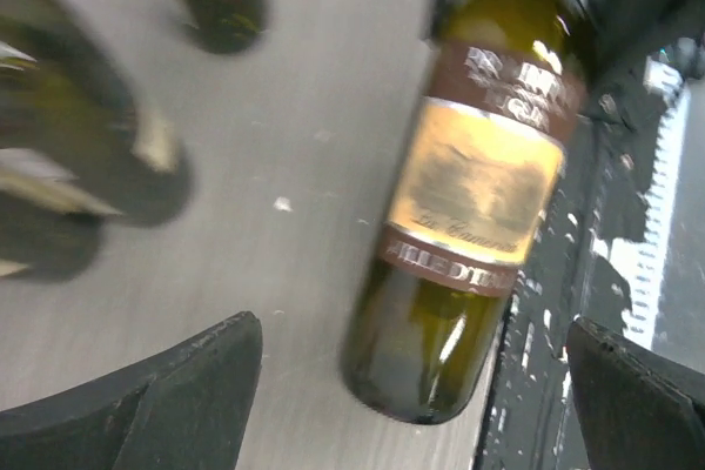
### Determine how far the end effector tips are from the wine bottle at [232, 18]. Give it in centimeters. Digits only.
31.5

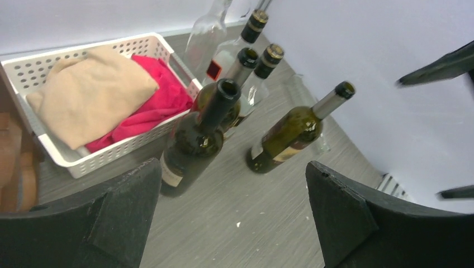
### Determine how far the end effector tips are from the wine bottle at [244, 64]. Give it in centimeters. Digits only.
18.8

